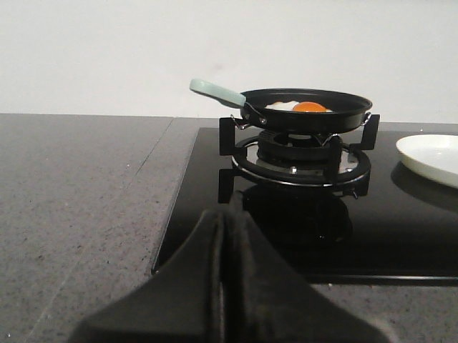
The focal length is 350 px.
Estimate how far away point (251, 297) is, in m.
0.071
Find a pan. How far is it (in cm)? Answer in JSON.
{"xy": [348, 117], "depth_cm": 37.1}
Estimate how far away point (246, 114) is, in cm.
40.4
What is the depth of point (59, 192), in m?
0.382
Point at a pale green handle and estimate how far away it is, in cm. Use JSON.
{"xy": [230, 98], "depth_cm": 35.4}
